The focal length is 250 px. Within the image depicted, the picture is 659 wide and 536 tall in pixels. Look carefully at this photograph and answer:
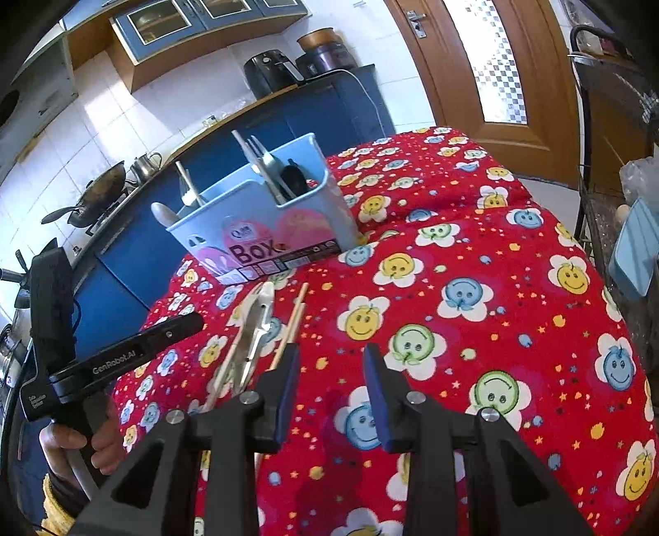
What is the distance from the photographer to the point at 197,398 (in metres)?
0.195

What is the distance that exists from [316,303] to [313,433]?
107 mm

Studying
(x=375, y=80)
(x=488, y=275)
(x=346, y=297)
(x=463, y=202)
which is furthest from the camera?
(x=375, y=80)

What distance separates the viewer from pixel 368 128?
119.1 centimetres

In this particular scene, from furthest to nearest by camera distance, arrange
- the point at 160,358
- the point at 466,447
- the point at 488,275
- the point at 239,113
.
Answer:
the point at 239,113
the point at 160,358
the point at 488,275
the point at 466,447

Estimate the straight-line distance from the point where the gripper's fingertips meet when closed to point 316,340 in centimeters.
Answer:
5.5

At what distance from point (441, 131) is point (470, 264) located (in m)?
0.357

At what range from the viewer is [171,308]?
339 millimetres

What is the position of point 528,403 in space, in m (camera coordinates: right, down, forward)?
(0.103, 0.061, 0.091)

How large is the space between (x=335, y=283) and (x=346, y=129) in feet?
3.850

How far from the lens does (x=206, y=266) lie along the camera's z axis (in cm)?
27.9

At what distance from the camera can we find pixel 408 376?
5.29 inches

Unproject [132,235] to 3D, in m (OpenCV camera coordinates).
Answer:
(-0.607, -0.158, 0.590)

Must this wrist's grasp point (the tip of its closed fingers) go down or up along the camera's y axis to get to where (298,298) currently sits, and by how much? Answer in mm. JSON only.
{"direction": "up", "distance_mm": 26}

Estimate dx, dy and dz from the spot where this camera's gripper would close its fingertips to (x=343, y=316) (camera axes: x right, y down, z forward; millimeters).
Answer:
(9, -14, 60)

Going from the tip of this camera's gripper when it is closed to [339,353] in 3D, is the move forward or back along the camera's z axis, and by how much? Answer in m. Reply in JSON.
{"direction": "forward", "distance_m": 0.039}

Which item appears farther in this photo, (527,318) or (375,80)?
(375,80)

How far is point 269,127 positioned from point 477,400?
1026 mm

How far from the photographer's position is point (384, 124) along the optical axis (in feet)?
4.189

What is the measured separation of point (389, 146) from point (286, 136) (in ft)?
2.175

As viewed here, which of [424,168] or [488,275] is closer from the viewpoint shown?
[488,275]

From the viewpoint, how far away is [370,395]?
0.316 feet

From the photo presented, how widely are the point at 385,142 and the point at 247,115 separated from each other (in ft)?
2.035

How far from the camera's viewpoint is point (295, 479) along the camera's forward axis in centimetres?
11.7

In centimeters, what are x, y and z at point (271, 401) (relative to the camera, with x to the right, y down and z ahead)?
(-2.0, 4.0, 7.9)

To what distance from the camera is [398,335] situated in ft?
0.513

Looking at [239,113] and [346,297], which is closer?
[346,297]
